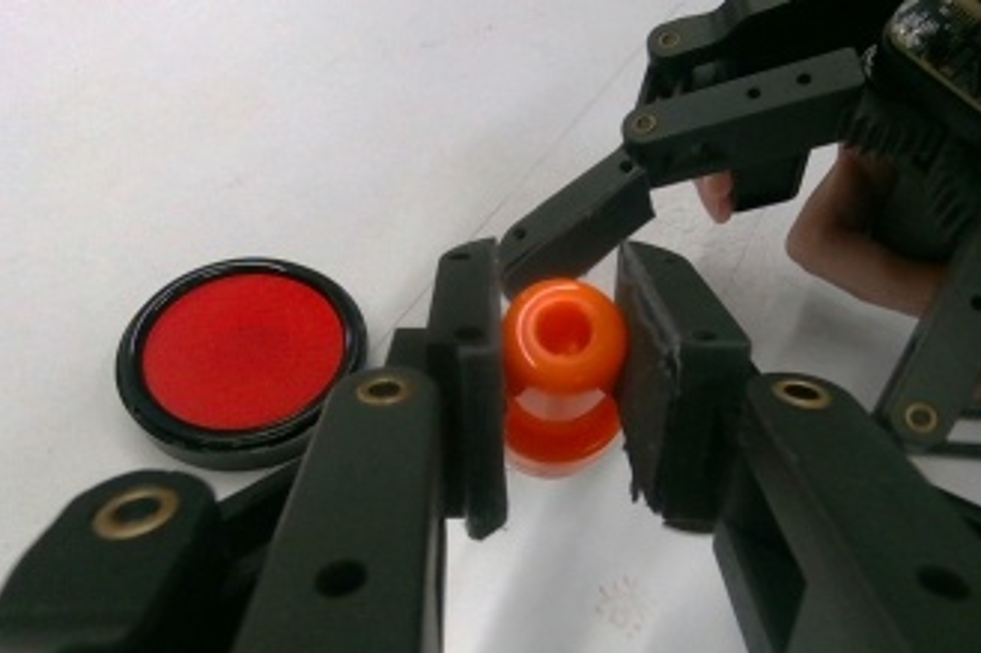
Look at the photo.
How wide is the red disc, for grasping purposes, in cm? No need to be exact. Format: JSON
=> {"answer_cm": 5}
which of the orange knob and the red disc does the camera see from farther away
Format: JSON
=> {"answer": "red disc"}
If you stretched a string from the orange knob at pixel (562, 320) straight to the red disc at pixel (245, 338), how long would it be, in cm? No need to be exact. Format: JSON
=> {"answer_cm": 12}
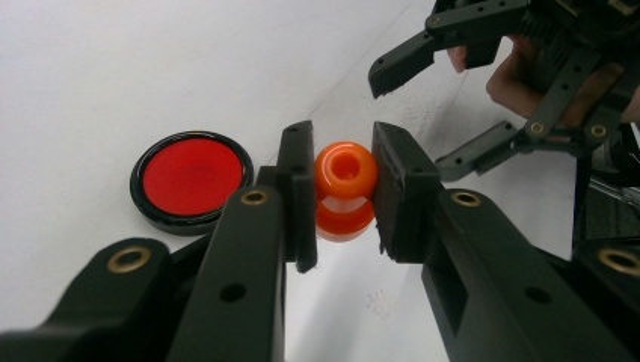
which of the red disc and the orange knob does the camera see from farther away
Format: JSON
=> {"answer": "red disc"}
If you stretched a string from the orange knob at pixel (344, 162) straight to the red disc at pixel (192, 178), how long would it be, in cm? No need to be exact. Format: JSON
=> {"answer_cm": 12}
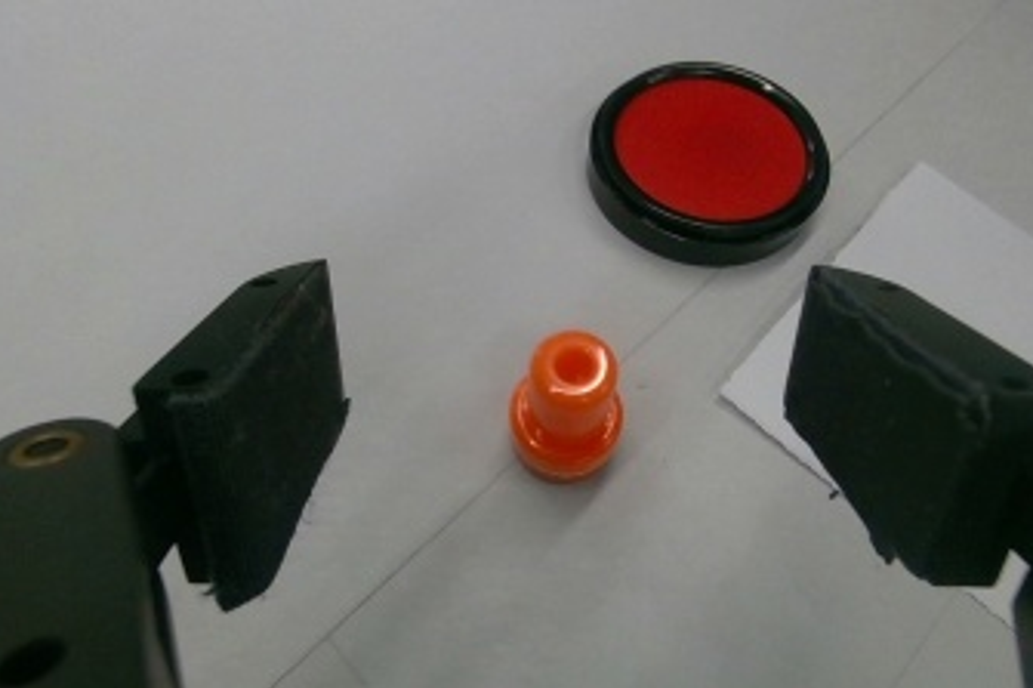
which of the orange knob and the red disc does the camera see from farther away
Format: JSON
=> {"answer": "red disc"}
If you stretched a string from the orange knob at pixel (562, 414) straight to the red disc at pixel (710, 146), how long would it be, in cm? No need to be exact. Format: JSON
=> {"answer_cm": 10}
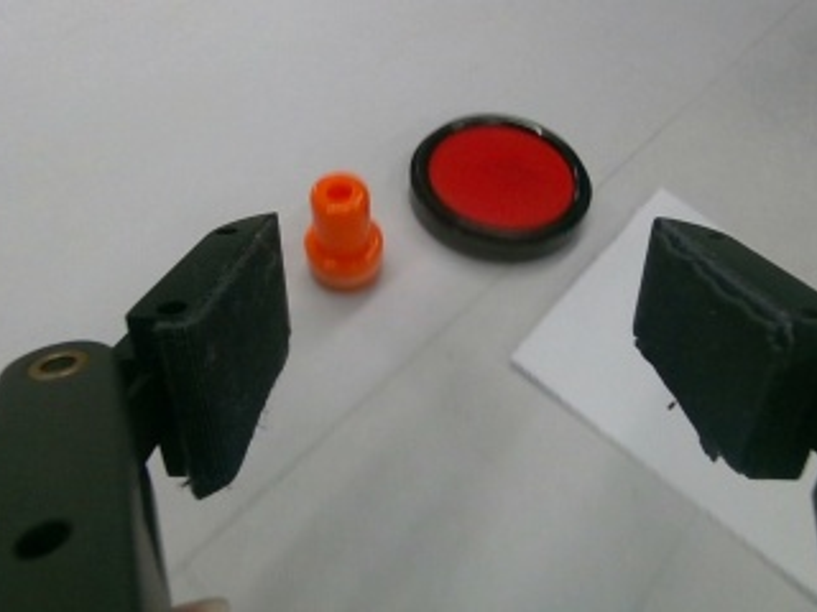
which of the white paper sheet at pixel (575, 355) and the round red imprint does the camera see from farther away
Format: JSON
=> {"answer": "round red imprint"}
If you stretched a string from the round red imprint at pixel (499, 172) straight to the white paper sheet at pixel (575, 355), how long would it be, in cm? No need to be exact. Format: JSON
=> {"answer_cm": 8}
